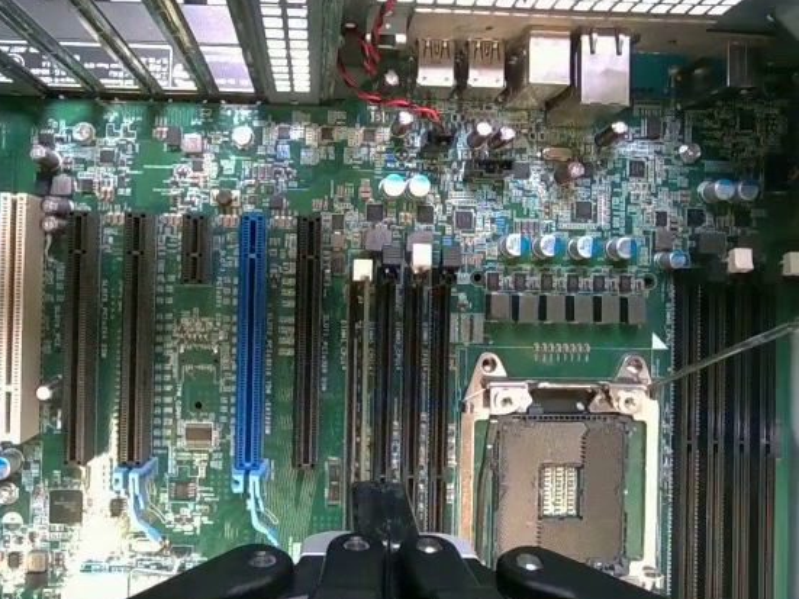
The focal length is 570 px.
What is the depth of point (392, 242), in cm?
21.3
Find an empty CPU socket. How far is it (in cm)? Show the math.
Position in the image: (567, 483)
Endpoints: (493, 489), (624, 489)
Size in pixels = 624 - 493 = 131 px
Physical size: about 5.0 cm
Distance = focal length * physical size / size in pixels = 570 * 5.0 / 131 = 21.8 cm
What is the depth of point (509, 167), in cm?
20.9
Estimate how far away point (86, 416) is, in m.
0.201
